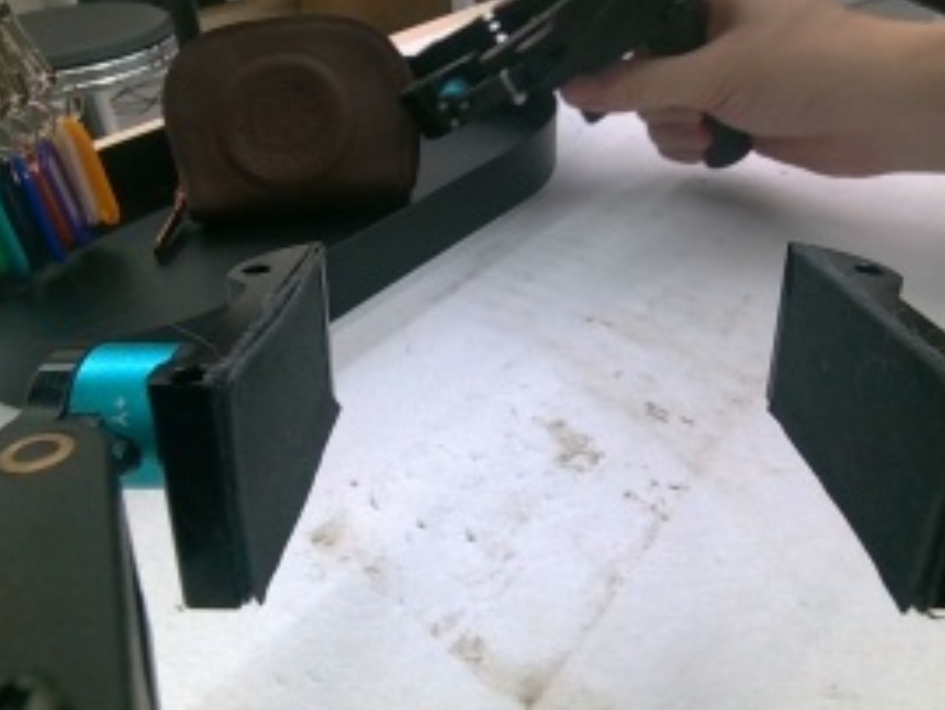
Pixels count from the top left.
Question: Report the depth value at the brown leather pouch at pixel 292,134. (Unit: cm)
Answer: approx. 32.0 centimetres

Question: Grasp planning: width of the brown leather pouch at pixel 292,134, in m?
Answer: approx. 0.098 metres

